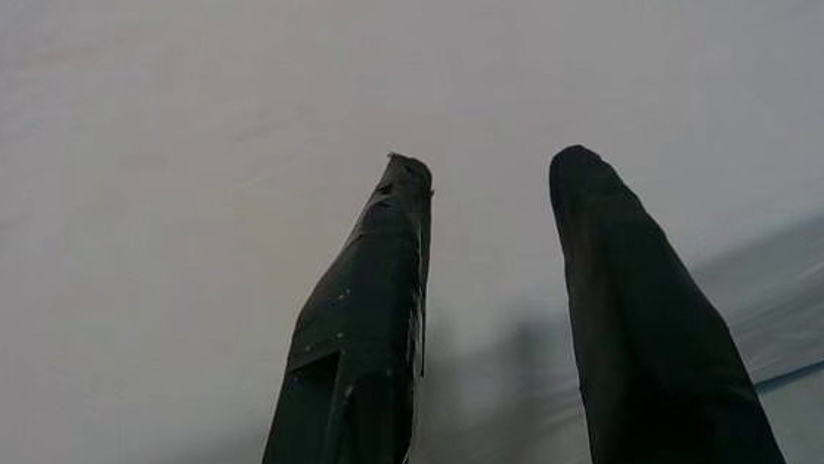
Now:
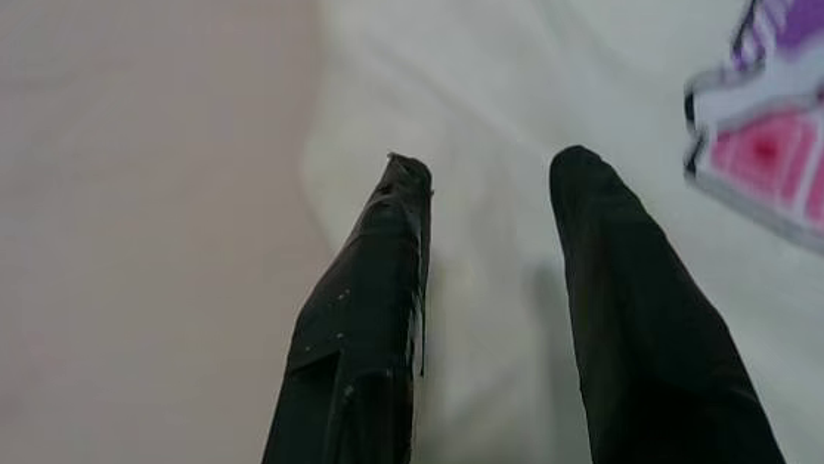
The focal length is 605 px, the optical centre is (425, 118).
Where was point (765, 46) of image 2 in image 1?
moved
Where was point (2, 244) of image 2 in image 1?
out of view
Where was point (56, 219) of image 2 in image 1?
[4, 102]
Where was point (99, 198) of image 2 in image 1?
[51, 82]
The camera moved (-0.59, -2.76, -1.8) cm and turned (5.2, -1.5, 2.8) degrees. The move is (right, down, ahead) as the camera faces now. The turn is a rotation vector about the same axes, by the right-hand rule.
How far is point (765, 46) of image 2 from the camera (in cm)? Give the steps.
Same point in image 1: it moved, so can't triangulate
Depth ≈ 21.0 cm
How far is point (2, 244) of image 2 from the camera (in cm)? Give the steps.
Same point in image 1: out of view, so can't triangulate
Depth ≈ 35.4 cm
